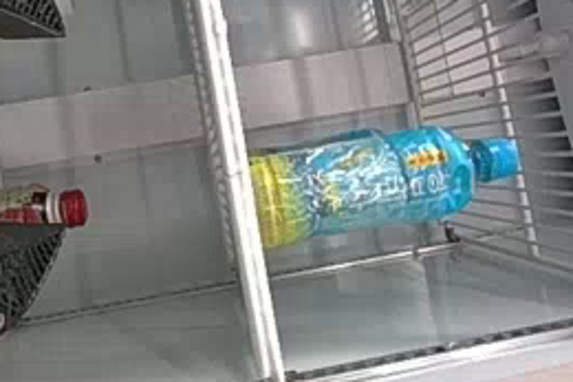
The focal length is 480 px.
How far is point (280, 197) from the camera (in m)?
0.330
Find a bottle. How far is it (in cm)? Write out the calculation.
Location: (362, 179)
Opposite edges: (379, 134), (394, 223)
Size in pixels = sqrt((394 - 379)**2 + (223 - 134)**2) = 90 px
True size ~ 6.5 cm
Distance from the camera = focal length * true size / size in pixels = 480 * 6.5 / 90 = 34.7 cm
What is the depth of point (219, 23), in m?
0.294
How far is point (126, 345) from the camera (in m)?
0.453
